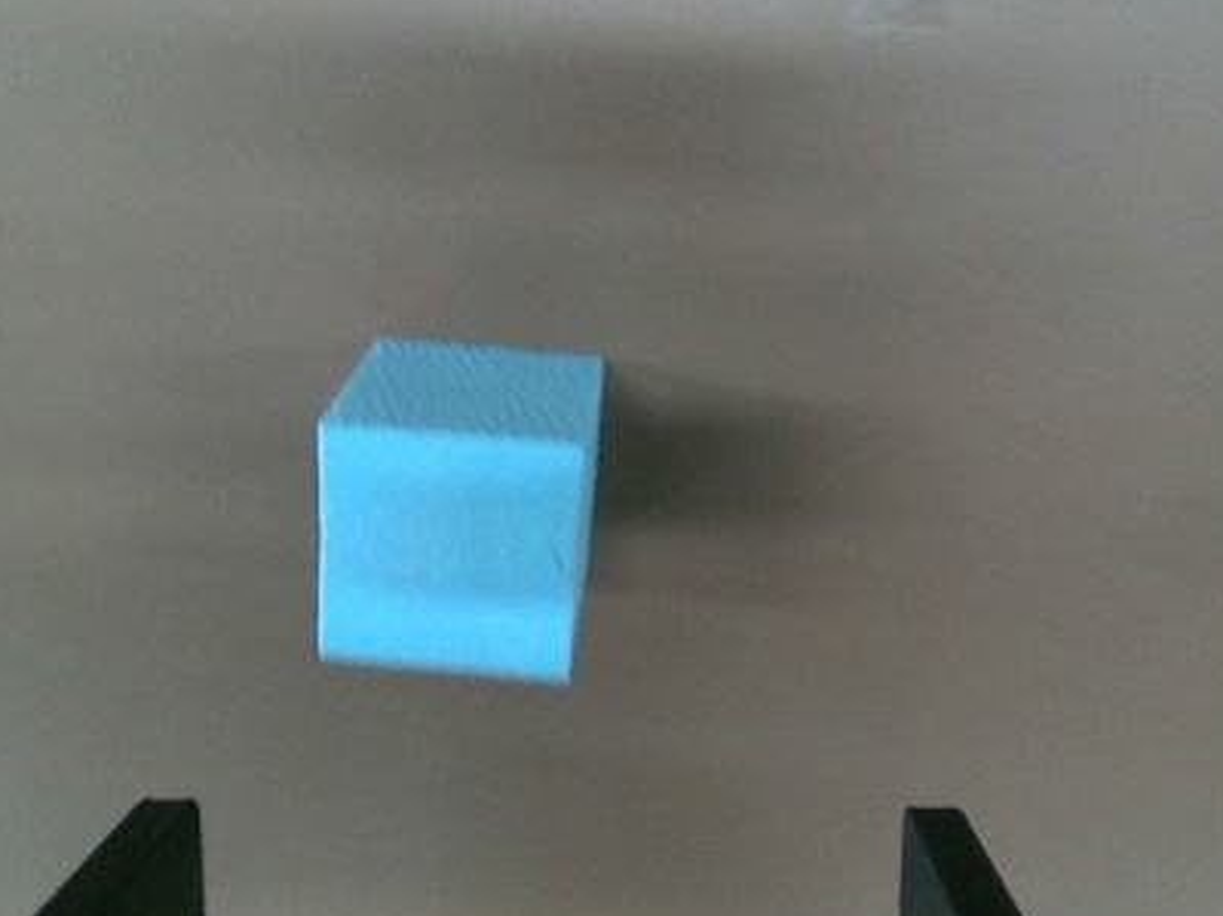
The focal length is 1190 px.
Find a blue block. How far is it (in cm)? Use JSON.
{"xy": [455, 510], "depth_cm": 27.5}
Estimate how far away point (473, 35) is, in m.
0.294
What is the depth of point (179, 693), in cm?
36.8
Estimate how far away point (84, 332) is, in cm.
32.7
